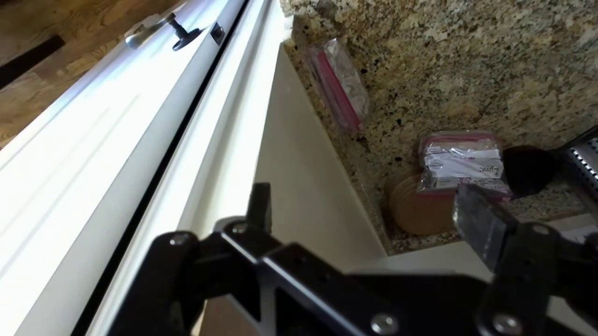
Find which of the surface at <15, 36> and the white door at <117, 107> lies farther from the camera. The surface at <15, 36>.
